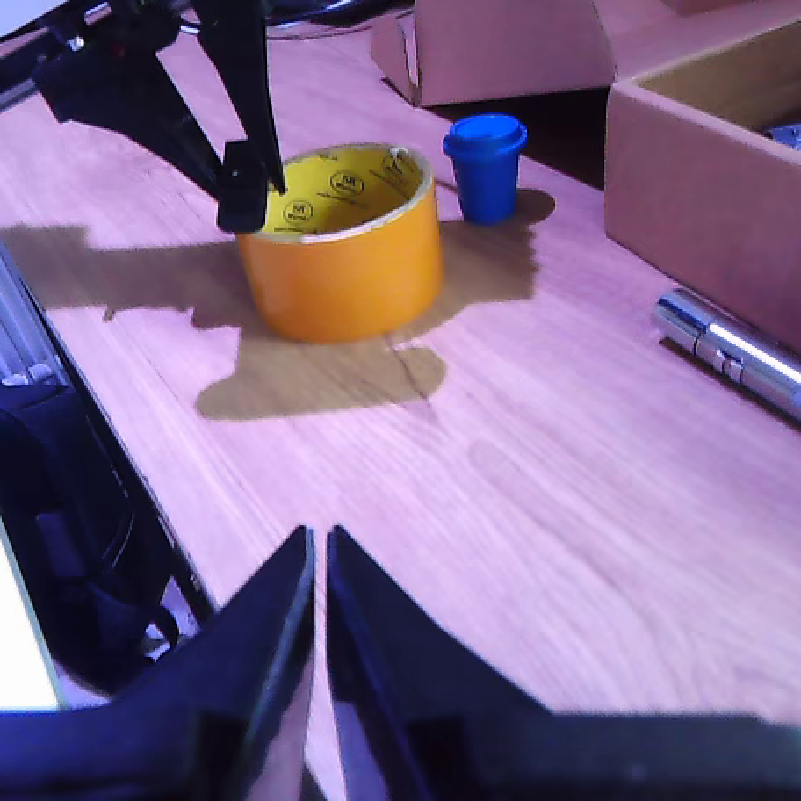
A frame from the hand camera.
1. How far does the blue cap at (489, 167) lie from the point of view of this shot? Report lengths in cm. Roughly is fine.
Close to 36 cm.
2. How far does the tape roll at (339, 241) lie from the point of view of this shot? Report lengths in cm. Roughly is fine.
Close to 30 cm.
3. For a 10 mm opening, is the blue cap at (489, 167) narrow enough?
no
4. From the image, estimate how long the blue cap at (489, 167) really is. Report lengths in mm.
Looks like 49 mm.
